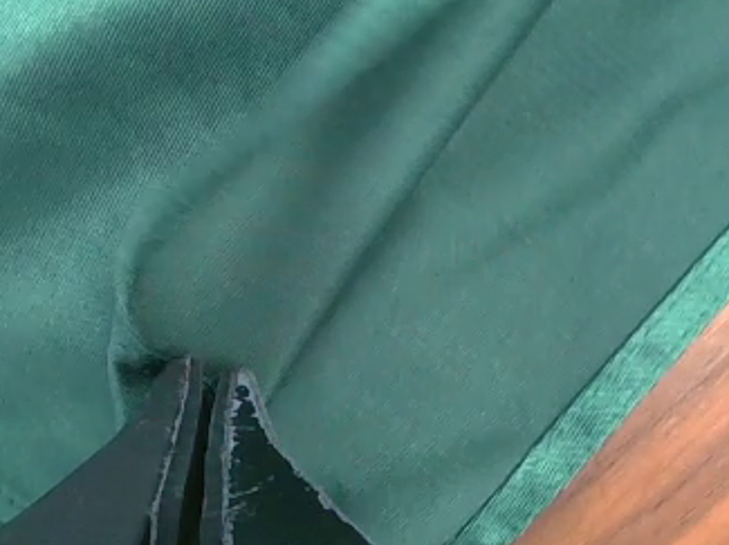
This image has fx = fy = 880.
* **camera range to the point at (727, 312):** 160 mm
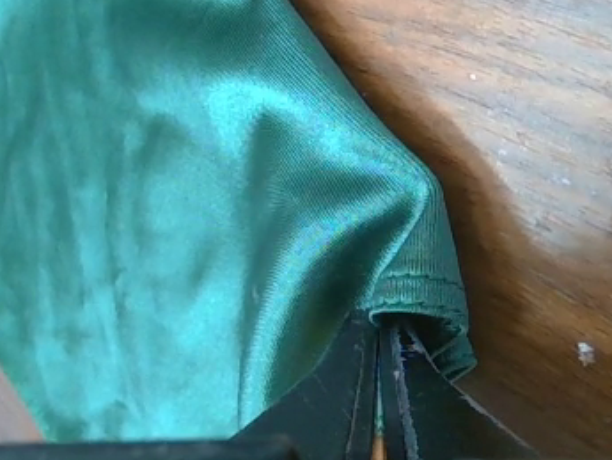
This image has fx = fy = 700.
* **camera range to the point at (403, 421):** 88 mm
